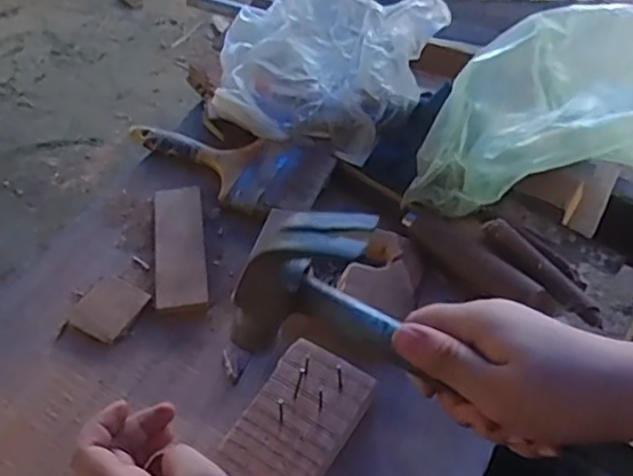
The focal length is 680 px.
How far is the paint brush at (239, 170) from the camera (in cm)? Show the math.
Edges: (132, 139), (336, 160)
Actual size across the view: about 20.3 cm
Size in the image = sqrt((336 - 132)^2 + (160 - 139)^2) = 205 px
Depth = focal length * actual size / size in the image = 680 * 20.3 / 205 = 67.3 cm
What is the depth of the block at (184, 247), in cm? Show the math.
Edges: (173, 188), (182, 307)
Actual size across the view: about 10.4 cm
Size in the image = sqrt((182 - 173)^2 + (307 - 188)^2) = 119 px
Depth = focal length * actual size / size in the image = 680 * 10.4 / 119 = 59.4 cm
